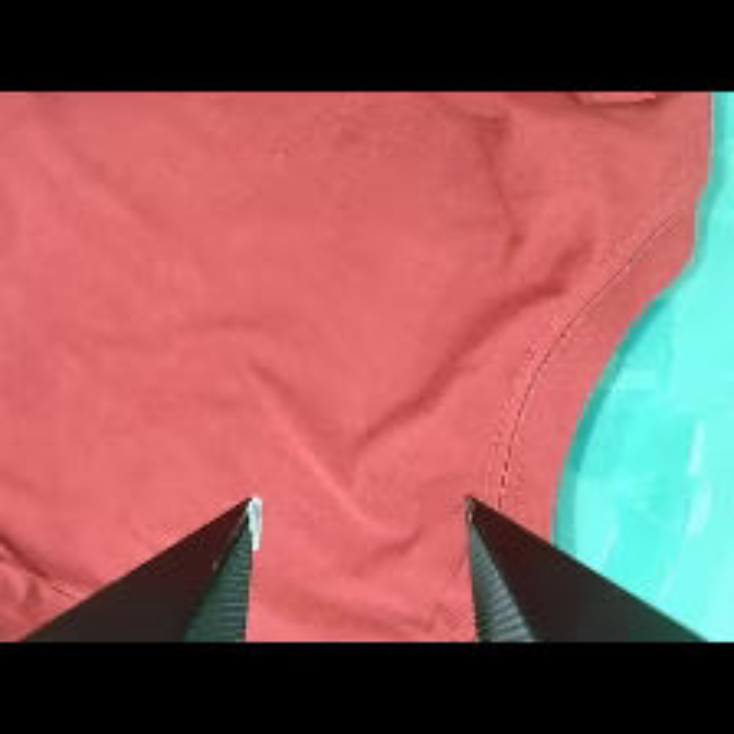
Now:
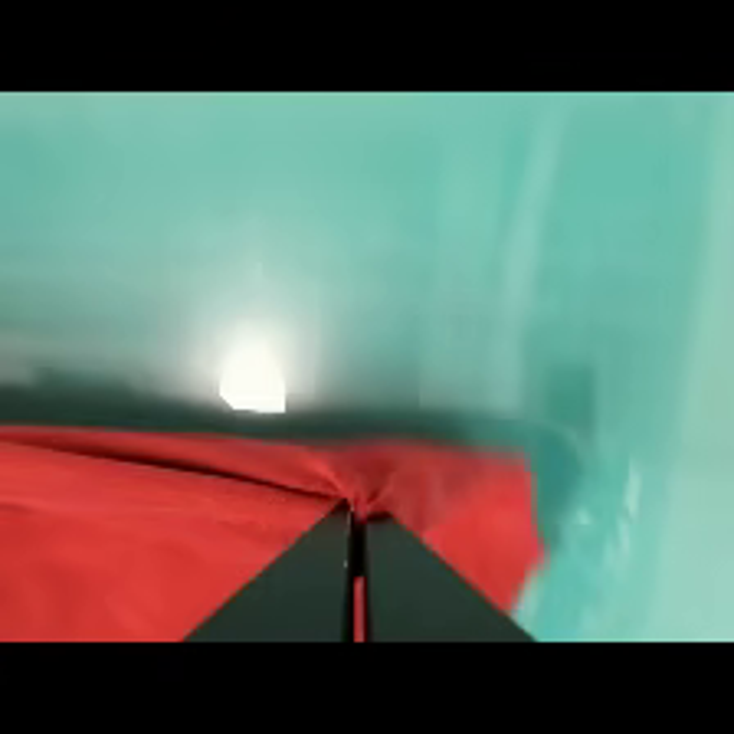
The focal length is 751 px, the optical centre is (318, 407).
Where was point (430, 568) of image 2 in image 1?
on the gripper
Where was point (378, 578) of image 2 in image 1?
on the gripper
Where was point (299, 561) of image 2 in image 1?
on the gripper
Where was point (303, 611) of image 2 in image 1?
on the gripper
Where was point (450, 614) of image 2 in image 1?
on the gripper
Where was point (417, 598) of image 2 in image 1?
on the gripper
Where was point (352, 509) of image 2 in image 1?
on the gripper
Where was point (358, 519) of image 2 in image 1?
on the gripper
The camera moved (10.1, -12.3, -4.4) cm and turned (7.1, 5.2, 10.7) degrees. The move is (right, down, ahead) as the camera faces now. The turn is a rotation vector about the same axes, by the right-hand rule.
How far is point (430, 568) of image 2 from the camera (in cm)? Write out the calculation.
Same point in image 1: it moves with the camera, so can't triangulate
Estimated depth ≈ 12.8 cm
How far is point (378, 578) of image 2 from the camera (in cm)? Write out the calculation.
Same point in image 1: it moves with the camera, so can't triangulate
Estimated depth ≈ 12.7 cm
